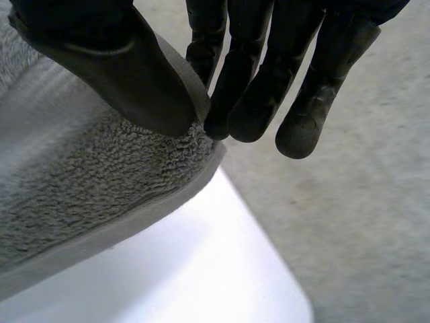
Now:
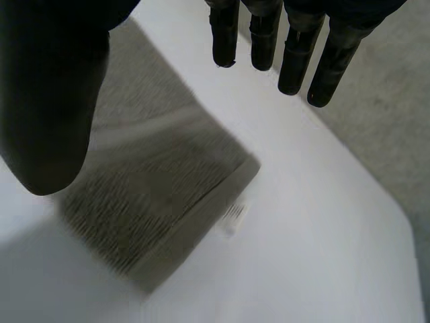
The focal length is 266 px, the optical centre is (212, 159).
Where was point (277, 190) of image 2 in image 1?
[172, 287]
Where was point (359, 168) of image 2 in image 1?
[275, 258]
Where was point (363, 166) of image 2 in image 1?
[280, 255]
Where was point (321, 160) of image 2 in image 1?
[233, 252]
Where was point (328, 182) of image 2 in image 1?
[234, 275]
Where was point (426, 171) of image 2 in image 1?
[328, 270]
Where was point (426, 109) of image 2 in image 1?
[328, 217]
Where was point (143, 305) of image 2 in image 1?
out of view
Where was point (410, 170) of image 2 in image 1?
[316, 266]
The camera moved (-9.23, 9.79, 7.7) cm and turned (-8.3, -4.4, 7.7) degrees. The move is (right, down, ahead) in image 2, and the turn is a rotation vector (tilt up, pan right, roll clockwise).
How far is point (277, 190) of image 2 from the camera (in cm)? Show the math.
Same point in image 1: (172, 287)
Lens distortion: small
With the camera's turn undone = (172, 287) rotated by (8.3, 4.4, -7.7) degrees = (208, 244)
Shift in x = 208 - 277 = -69 px
Pixels from centre = 208 - 212 = -4 px
Depth = (focal length * move right - pixels from centre * move ahead) / shift = (266 * (-9.23) - (-4) * 7.7) / (-69) = (-2455.18 - (-30.8)) / (-69) = -2424.38 / (-69) = 35.1 cm
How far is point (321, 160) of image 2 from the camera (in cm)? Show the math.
Same point in image 1: (233, 252)
Lens distortion: small
With the camera's turn undone = (233, 252) rotated by (8.3, 4.4, -7.7) degrees = (262, 207)
Shift in x = 262 - 321 = -59 px
Pixels from centre = 262 - 212 = 50 px
Depth = (focal length * move right - pixels from centre * move ahead) / shift = (266 * (-9.23) - 50 * 7.7) / (-59) = (-2455.18 - 385) / (-59) = -2840.18 / (-59) = 48.1 cm
